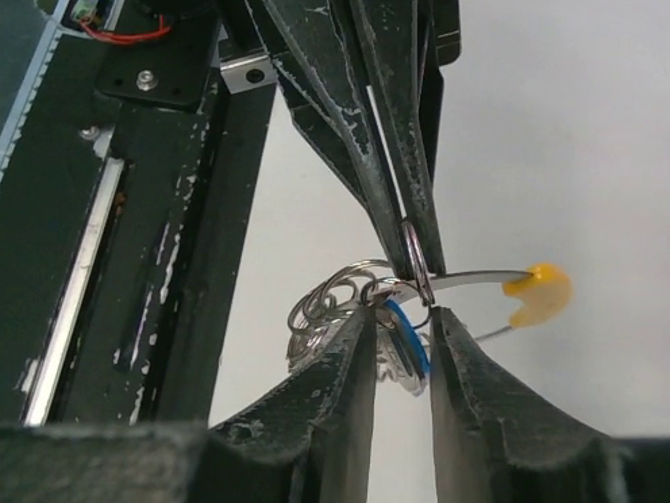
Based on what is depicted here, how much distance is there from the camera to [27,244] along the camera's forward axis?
38.6 cm

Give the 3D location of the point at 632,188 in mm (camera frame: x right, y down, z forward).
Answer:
(235, -50, 432)

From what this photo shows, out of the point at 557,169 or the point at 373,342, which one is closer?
the point at 373,342

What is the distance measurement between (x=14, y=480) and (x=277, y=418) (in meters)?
0.049

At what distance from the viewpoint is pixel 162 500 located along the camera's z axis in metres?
0.033

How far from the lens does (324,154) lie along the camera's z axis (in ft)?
0.594

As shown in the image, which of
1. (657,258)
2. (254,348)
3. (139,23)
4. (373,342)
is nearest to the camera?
(373,342)

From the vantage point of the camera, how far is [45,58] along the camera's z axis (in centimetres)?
43.7

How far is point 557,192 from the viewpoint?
0.427m

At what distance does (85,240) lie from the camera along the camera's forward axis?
0.390m

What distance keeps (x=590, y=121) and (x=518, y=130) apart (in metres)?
0.066

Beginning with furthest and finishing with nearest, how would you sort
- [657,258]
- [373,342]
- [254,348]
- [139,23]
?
1. [139,23]
2. [657,258]
3. [254,348]
4. [373,342]

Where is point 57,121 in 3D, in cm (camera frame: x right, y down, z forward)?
(-18.6, -8.8, 41.8)

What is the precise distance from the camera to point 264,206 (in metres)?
0.409

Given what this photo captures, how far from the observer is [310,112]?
0.185 meters

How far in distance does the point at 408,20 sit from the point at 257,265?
275 millimetres

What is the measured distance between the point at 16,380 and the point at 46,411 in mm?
25

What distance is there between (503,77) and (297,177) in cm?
19.2

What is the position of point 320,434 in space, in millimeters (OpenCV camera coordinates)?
(-2, 23, 74)

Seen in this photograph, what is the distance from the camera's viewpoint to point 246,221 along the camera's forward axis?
0.411m

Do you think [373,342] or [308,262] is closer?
[373,342]

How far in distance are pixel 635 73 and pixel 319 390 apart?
0.496 metres

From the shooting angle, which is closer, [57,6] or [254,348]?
[254,348]
